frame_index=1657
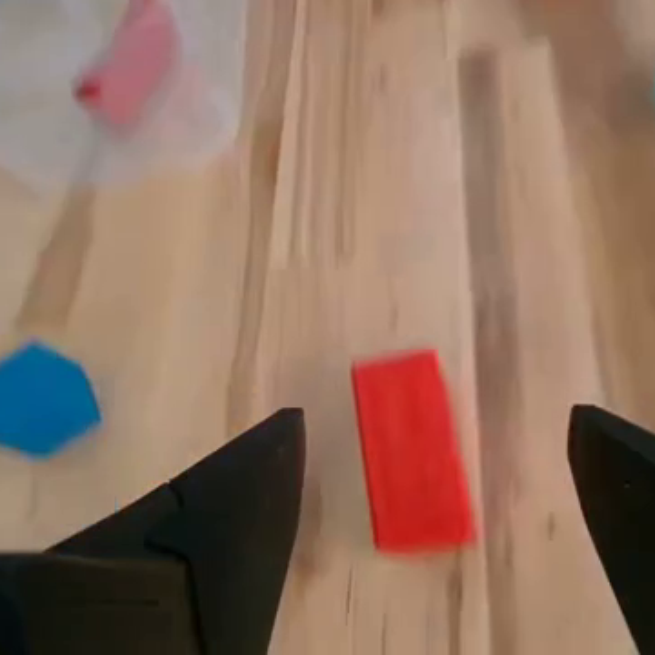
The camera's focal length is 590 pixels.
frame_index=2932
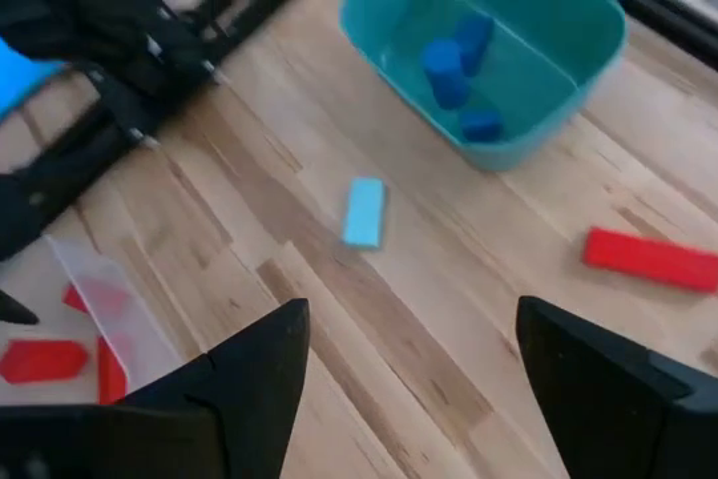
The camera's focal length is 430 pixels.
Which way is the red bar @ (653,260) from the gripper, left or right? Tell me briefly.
Confirmed: right.
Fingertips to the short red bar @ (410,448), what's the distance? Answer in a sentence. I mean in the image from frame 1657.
I'd put it at 0.08m.
